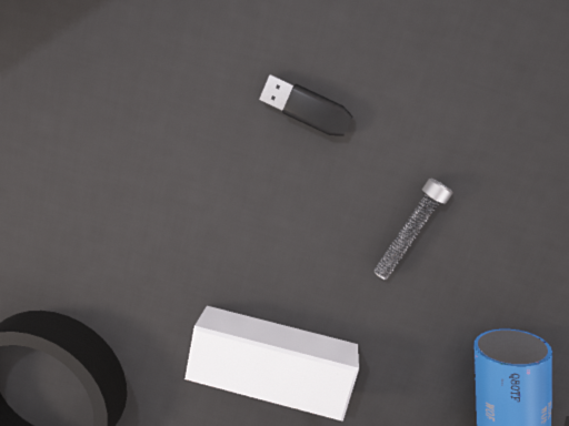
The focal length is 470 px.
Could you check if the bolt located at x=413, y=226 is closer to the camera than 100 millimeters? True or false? false
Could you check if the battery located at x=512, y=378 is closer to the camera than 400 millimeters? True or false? true
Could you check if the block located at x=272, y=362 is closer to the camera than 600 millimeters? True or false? true
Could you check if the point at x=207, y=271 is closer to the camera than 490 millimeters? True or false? true
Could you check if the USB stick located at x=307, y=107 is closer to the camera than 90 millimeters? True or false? false
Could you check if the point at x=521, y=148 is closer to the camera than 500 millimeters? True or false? true
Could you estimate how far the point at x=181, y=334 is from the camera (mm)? 260
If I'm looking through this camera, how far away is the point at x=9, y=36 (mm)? 227
